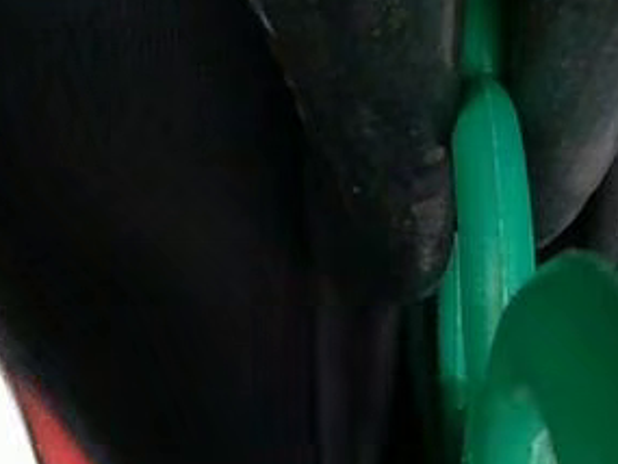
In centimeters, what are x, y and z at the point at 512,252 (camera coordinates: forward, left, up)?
(6.4, -1.5, -0.1)

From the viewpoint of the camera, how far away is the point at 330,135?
0.218ft

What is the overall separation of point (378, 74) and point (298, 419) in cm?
5.3

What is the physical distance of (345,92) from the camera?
0.063 meters

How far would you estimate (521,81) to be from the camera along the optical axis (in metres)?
0.064

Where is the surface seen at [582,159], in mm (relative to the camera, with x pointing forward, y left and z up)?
(69, -22, 6)

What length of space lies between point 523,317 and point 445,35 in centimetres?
2.0

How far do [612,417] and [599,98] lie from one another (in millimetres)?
27

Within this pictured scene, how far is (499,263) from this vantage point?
0.064 m

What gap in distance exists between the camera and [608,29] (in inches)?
2.34

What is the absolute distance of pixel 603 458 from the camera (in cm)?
4.5

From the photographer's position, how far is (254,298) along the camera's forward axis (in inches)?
3.76

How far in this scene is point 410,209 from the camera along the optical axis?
70mm

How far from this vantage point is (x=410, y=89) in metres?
0.062

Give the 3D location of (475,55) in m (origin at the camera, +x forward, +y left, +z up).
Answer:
(0.064, -0.012, 0.013)
